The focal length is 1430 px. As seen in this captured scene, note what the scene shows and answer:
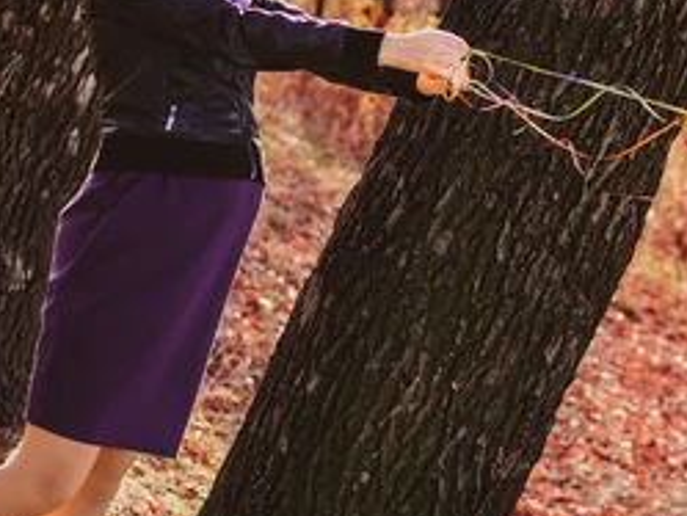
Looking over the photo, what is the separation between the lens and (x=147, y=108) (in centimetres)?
295

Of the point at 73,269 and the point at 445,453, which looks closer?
the point at 73,269

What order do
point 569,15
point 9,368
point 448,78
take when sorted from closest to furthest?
point 448,78 < point 569,15 < point 9,368

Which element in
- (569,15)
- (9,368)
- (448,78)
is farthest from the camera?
(9,368)

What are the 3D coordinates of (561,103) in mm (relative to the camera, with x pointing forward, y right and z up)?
(3411, 522, 371)

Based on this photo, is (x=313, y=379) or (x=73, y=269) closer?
(x=73, y=269)

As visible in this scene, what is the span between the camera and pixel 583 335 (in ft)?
11.8

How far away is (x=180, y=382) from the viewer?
305 cm

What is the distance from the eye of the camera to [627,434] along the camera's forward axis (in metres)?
9.32

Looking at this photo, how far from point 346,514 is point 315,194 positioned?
309 inches

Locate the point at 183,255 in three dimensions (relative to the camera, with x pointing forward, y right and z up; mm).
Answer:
(2959, -321, 5)

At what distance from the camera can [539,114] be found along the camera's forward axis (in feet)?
10.7

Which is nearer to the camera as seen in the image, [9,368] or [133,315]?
[133,315]

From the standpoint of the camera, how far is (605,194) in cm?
348

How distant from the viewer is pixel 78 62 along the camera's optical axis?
5112 millimetres

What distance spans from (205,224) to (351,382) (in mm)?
777

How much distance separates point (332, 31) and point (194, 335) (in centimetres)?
71

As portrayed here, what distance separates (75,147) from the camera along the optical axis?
5199 mm

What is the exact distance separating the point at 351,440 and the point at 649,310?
31.0ft

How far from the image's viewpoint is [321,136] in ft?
43.9

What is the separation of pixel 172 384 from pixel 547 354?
1017 mm

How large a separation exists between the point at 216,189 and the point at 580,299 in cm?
106

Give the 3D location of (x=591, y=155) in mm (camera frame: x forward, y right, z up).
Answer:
(3437, 600, 248)
